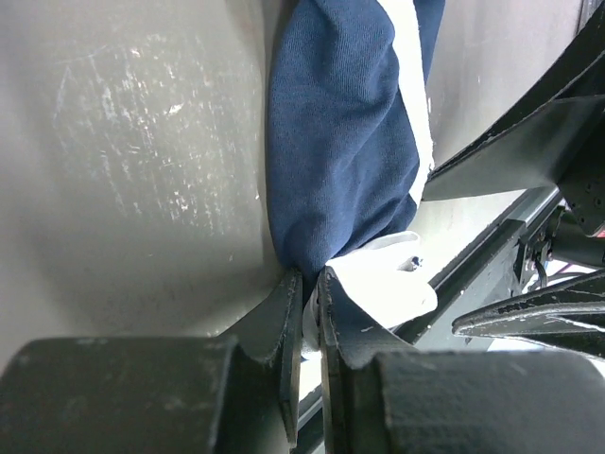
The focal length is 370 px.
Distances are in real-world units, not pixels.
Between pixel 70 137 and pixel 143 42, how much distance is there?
0.097ft

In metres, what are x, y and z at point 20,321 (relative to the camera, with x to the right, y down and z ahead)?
(-0.068, 0.022, 0.087)

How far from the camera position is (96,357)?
0.03 metres

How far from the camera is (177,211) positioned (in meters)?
0.11

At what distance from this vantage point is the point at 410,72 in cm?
13.0

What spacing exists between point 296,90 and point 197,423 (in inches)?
4.22

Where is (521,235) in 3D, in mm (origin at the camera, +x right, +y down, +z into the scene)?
(224, 8, 384)

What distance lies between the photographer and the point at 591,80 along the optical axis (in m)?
0.15

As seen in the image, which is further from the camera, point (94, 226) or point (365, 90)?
point (365, 90)

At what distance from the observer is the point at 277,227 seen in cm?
13.4

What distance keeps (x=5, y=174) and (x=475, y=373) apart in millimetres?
95

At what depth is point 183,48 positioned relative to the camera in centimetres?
9.8

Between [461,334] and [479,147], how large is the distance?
8.9 cm

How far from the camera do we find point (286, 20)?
119 millimetres

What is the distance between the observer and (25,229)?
8.3 cm

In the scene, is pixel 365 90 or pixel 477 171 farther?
pixel 477 171

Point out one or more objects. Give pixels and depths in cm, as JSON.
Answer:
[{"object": "navy underwear", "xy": [331, 143], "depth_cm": 12.3}]

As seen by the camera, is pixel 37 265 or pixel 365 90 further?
pixel 365 90
